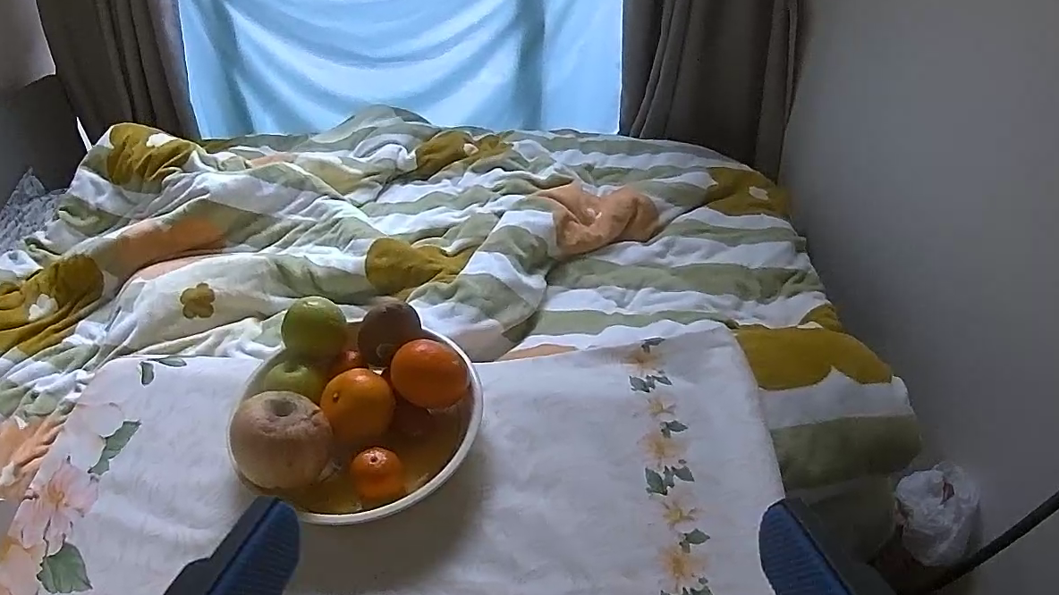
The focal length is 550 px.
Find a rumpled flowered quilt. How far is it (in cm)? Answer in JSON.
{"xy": [436, 221], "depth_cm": 99.3}
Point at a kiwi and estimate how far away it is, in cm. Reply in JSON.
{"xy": [388, 332], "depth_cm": 41.1}
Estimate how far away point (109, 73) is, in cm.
108.7
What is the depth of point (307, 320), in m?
0.41
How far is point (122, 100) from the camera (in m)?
1.15
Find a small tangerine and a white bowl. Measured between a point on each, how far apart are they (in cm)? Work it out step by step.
Small tangerine: pixel (377, 475), depth ≈ 35.3 cm
White bowl: pixel (467, 444), depth ≈ 37.1 cm
Offset across the image ≈ 6.2 cm
Depth offset = 37.1 - 35.3 = 1.8 cm
Total distance = sqrt(offset across the image^2 + depth offset^2) = sqrt(6.2^2 + 1.8^2) = 6.5 cm
